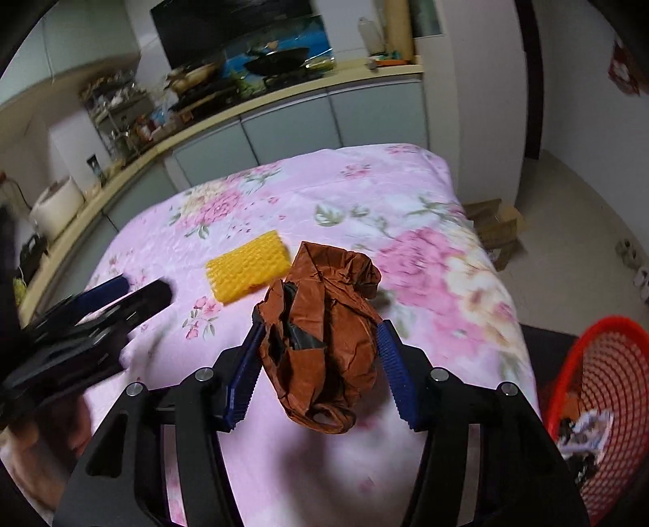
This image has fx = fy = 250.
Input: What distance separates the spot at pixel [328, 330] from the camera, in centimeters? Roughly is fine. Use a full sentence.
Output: From the viewpoint of this photo, the spot at pixel [328, 330] is 11 cm away.
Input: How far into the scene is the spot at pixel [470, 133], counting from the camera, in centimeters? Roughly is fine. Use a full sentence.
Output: The distance from the camera to the spot at pixel [470, 133] is 63 cm.
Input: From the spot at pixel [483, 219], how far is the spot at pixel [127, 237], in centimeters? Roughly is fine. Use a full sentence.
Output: The direct distance between the spot at pixel [483, 219] and the spot at pixel [127, 237] works out to 110 cm.
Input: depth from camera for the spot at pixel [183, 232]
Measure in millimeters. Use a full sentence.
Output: From the viewpoint of this photo, the spot at pixel [183, 232] is 334 mm away.
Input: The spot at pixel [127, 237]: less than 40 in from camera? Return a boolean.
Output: True
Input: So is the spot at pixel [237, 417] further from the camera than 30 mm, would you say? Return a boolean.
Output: True
